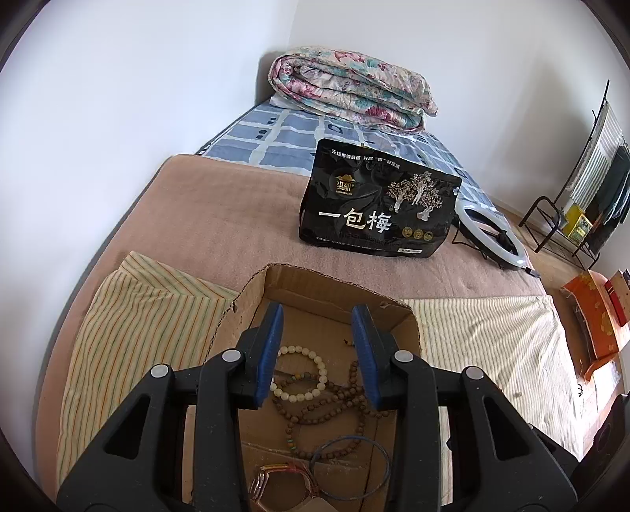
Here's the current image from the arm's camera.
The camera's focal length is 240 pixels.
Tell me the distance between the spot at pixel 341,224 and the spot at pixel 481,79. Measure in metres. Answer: 1.650 metres
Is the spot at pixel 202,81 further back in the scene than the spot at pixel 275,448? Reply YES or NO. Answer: YES
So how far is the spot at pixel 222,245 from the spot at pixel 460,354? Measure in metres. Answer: 0.367 metres
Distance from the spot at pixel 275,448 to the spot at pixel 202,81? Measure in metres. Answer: 0.666 metres
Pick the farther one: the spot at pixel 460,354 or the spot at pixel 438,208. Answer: the spot at pixel 438,208
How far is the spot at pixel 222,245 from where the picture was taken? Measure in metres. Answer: 0.317 metres
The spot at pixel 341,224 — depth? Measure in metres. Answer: 0.341 metres
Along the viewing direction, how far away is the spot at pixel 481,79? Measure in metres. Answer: 1.015 metres
